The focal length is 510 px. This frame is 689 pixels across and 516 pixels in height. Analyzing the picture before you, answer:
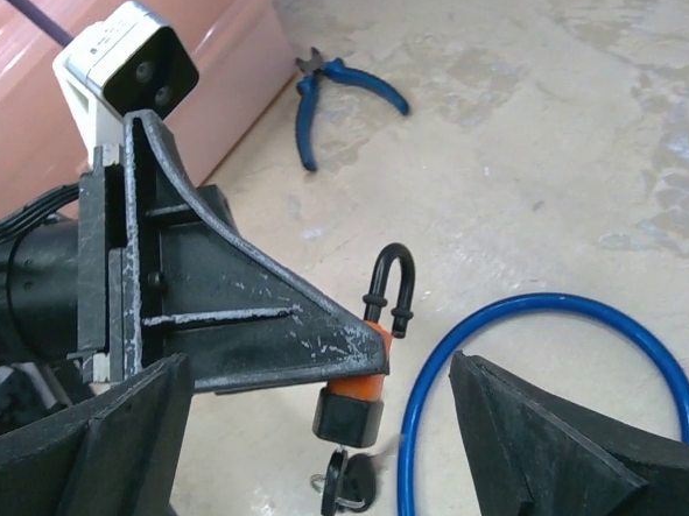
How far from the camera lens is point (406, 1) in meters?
0.55

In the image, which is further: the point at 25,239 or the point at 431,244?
the point at 431,244

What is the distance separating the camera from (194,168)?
1.674ft

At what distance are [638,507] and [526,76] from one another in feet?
1.49

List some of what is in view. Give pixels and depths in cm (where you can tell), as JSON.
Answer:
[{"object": "small black-headed key", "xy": [346, 482]}, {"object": "tabletop", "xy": [642, 127], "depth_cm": 39.7}]

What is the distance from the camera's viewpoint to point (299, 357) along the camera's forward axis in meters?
0.17

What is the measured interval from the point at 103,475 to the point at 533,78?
464mm

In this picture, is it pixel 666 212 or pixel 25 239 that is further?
pixel 666 212

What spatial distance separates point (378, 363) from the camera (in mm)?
168

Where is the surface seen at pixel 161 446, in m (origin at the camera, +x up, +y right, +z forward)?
(-0.044, -0.043, 0.117)

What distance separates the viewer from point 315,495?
0.37 metres

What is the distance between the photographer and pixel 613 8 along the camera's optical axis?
0.45m

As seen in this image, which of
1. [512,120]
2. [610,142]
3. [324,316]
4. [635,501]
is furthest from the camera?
[512,120]

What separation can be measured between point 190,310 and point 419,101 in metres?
0.37

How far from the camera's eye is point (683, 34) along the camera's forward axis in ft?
1.37

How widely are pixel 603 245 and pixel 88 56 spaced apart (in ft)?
1.13

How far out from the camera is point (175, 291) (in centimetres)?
17.6

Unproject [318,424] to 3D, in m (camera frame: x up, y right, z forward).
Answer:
(-0.057, -0.009, 0.172)
